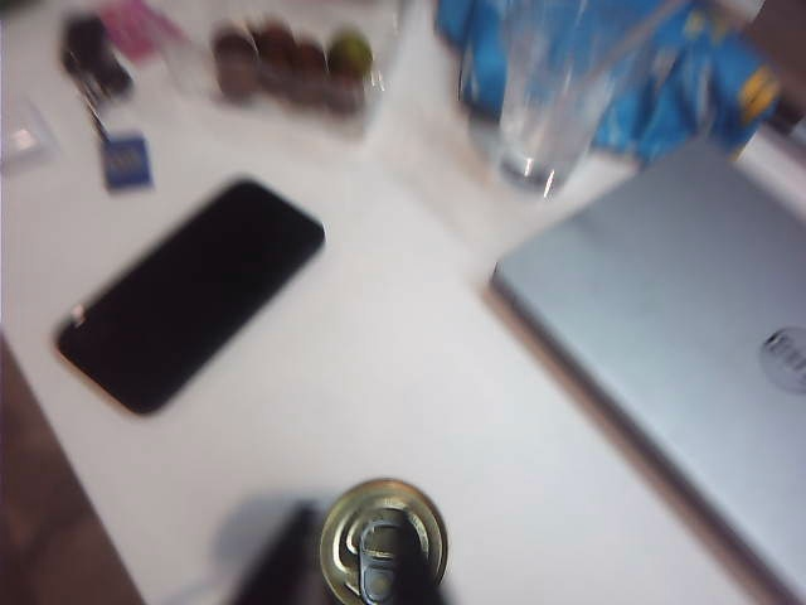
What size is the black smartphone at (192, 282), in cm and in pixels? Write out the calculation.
True size ≈ 16.3 cm
Edge pixels: (94, 381), (278, 197)
Size in pixels = √((278 − 94)² + (381 − 197)²) = 260 px
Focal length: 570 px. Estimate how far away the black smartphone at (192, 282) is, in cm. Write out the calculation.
Depth = focal length × true size ÷ size in pixels = 570 × 16.3 ÷ 260 = 35.7 cm
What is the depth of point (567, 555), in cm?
30.4
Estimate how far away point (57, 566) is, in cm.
28.4
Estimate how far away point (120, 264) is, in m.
0.374
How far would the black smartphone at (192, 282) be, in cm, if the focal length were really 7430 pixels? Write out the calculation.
Depth = focal length × true size ÷ size in pixels = 7430 × 16.3 ÷ 260 = 465.8 cm
